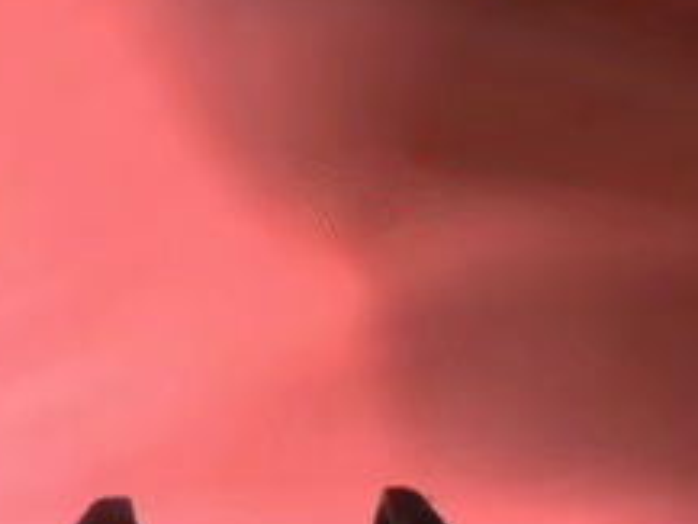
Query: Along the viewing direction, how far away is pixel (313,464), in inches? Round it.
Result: 7 in
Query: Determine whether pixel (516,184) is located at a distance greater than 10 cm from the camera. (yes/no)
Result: Yes
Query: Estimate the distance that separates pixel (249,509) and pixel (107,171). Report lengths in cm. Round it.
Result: 6 cm
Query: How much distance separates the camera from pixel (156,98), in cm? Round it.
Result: 17 cm
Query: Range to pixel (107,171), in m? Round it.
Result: 0.17 m
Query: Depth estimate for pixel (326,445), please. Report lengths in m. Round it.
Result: 0.18 m
